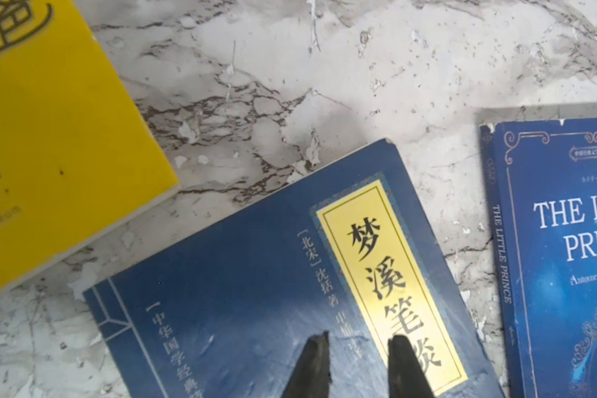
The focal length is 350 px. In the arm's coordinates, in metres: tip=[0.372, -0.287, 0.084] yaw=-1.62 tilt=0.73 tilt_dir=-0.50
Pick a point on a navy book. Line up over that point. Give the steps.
Navy book: at (328, 259)
Going straight down, the gripper lands at: (309, 307)
Offset right in the picture ≈ 0.006 m
Offset up in the picture ≈ 0.017 m
Picture right, in the arm's axes = (cos(yaw), sin(yaw)) = (cos(-1.62), sin(-1.62)) = (-0.049, -0.999)
Picture up, in the arm's axes = (-sin(yaw), cos(yaw)) = (0.999, -0.049)
Move = offset right * picture right + offset up * picture up = 0.006 * (-0.049, -0.999) + 0.017 * (0.999, -0.049) = (0.017, -0.007) m
Goal = tip + move = (0.372, -0.287) + (0.017, -0.007) = (0.389, -0.294) m
Length of the move = sqrt(0.017^2 + (-0.007)^2) = 0.018 m
Lined up before moving (within 0.02 m)? 0.018 < 0.02, so yes
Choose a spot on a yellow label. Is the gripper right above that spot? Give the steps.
Yellow label: at (359, 222)
Going straight down, the gripper lands at: (309, 307)
Offset right in the picture ≈ 0.019 m
Offset up in the picture ≈ 0.031 m
Picture right, in the arm's axes = (cos(yaw), sin(yaw)) = (cos(-1.62), sin(-1.62)) = (-0.049, -0.999)
Picture up, in the arm's axes = (-sin(yaw), cos(yaw)) = (0.999, -0.049)
Move = offset right * picture right + offset up * picture up = 0.019 * (-0.049, -0.999) + 0.031 * (0.999, -0.049) = (0.030, -0.020) m
Goal = tip + move = (0.372, -0.287) + (0.030, -0.020) = (0.402, -0.307) m
Length of the move = sqrt(0.030^2 + (-0.020)^2) = 0.036 m
Lined up (within 0.02 m)? 0.036 >= 0.02, so no
